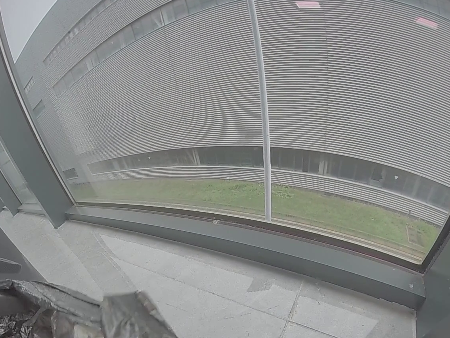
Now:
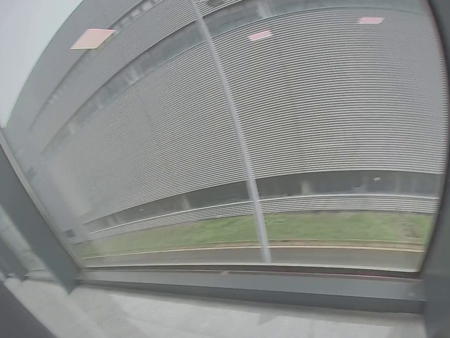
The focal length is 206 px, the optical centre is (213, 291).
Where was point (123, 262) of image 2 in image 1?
[116, 200]
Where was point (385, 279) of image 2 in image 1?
[387, 264]
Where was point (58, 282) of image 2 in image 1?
[48, 215]
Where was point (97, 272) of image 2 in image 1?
[88, 208]
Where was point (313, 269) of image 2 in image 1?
[312, 236]
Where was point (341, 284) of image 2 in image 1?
[339, 258]
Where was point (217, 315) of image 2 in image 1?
[200, 266]
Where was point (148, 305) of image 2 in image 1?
[132, 246]
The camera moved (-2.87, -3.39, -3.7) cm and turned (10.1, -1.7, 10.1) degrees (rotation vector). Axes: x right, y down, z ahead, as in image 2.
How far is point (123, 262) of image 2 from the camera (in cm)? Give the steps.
Match in image 1: (116, 200)
Lens distortion: too large to triangulate
Estimated depth ≈ 84.6 cm
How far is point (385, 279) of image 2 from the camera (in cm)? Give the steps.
Match in image 1: (387, 264)
Lens distortion: too large to triangulate
Estimated depth ≈ 40.0 cm
